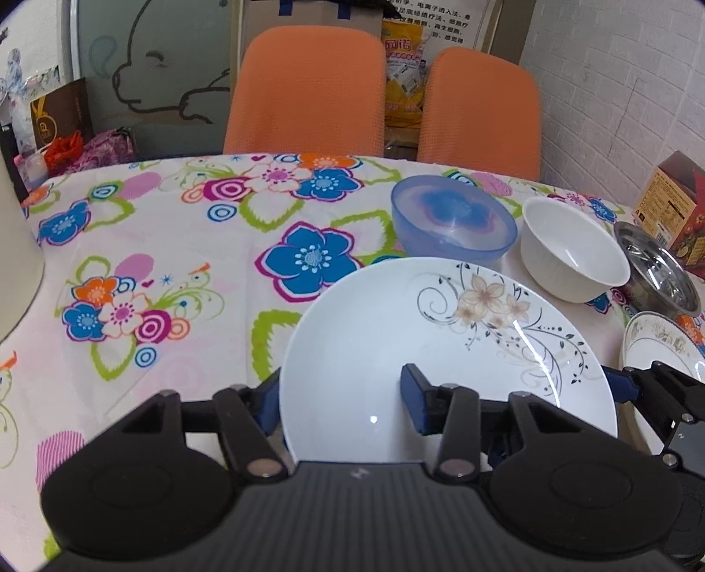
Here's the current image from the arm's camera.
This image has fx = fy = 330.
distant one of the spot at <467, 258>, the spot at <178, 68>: The spot at <178, 68>.
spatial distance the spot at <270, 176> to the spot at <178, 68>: 116.7 centimeters.
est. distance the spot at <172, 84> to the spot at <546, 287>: 144.6 centimeters.
